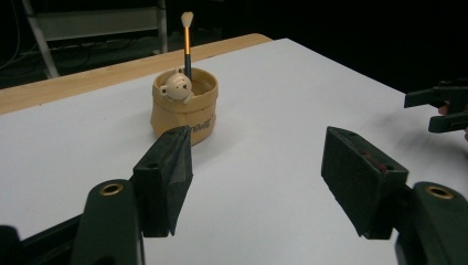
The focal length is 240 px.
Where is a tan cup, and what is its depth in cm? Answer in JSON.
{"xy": [174, 114], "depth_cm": 27.3}
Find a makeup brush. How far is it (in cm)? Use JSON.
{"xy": [188, 16], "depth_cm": 30.3}
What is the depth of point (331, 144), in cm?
9.4
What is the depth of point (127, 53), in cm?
194.1
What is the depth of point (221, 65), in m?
0.503
